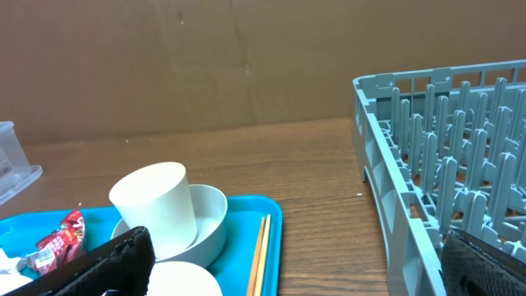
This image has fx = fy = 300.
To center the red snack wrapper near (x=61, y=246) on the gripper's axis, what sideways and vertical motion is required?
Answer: left: 26 centimetres, down: 18 centimetres
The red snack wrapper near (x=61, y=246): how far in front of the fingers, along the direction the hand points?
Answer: 17 centimetres
